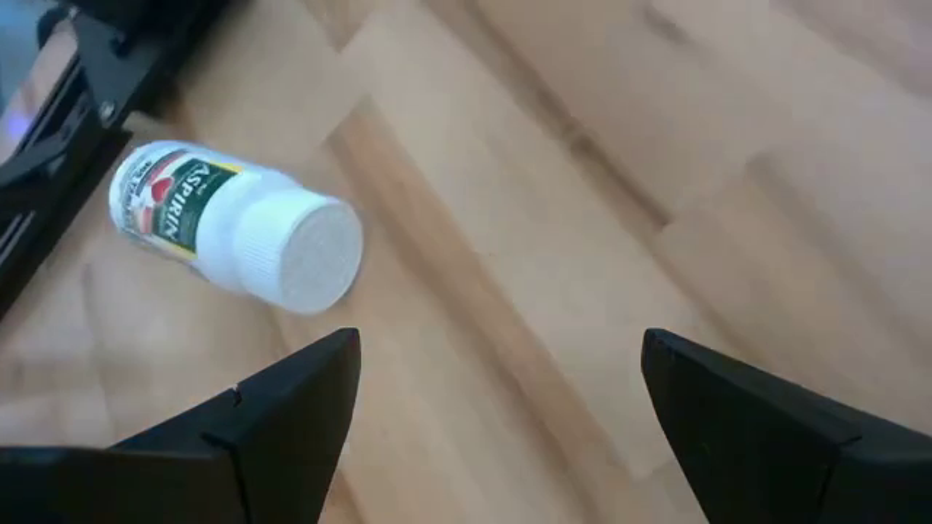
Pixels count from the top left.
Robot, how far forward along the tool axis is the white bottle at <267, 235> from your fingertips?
approximately 6.2 cm
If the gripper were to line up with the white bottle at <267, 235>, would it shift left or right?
left
